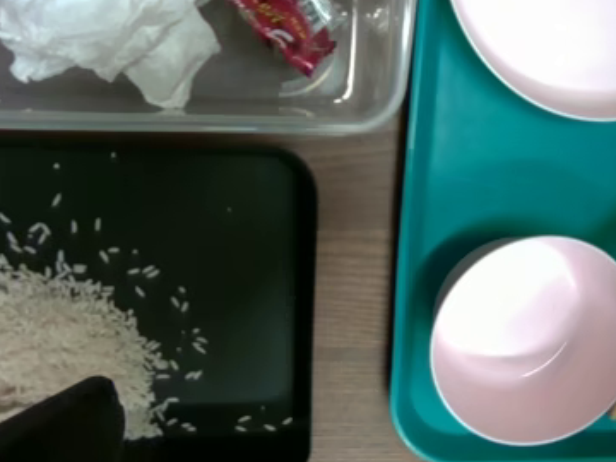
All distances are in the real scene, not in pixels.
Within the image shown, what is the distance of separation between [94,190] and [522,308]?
0.247 meters

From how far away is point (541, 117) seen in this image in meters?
0.305

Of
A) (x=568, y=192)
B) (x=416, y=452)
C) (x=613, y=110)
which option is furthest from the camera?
(x=416, y=452)

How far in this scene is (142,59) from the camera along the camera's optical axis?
0.801 feet

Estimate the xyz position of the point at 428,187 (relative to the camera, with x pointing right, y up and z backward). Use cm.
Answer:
(7.0, 2.5, -31.4)

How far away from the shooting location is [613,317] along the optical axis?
0.984 ft

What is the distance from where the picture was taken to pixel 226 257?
0.322 metres

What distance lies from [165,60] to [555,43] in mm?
207

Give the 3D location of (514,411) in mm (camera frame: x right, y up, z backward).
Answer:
(119, -105, -310)

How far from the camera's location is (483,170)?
31.2 cm

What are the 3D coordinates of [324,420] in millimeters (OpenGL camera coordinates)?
(11, -116, -348)

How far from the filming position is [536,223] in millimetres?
319

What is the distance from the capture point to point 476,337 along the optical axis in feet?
1.043

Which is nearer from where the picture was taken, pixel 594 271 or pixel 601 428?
pixel 594 271

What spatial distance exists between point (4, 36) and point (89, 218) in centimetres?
9.8

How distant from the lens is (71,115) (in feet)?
0.713

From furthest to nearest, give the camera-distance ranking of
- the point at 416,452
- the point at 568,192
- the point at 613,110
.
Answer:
the point at 416,452 > the point at 568,192 > the point at 613,110

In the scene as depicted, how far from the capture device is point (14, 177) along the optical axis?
311 millimetres

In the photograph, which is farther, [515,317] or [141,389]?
[141,389]

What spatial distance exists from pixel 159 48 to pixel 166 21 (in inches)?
0.46

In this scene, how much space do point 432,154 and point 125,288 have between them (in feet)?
0.609

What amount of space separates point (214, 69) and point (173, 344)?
15.6cm
